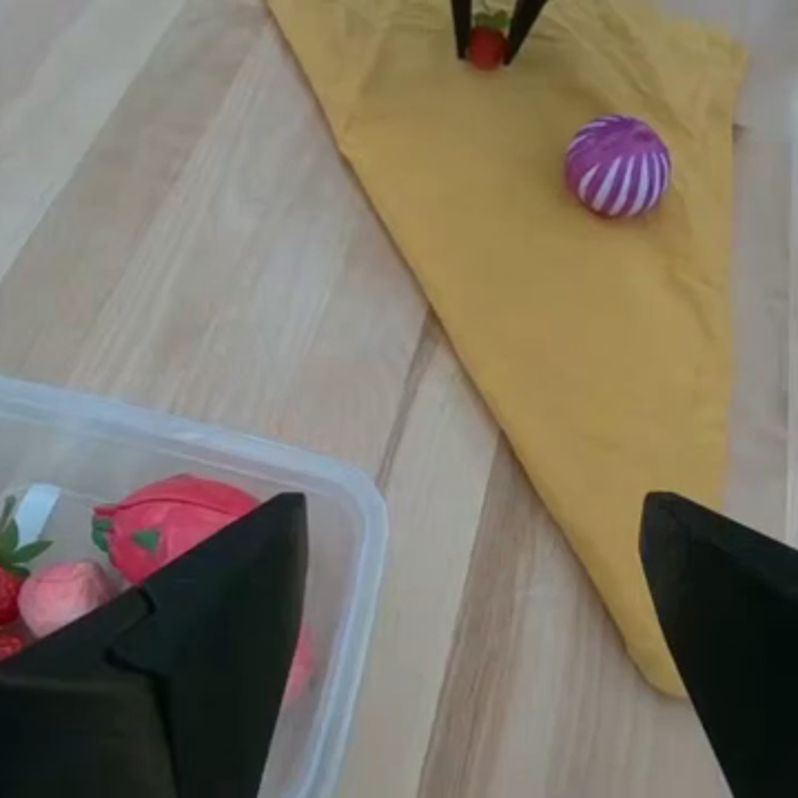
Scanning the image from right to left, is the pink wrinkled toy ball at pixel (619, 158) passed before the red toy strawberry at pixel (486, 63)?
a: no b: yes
b
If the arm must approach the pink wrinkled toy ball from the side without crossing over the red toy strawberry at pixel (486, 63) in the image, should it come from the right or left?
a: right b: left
a
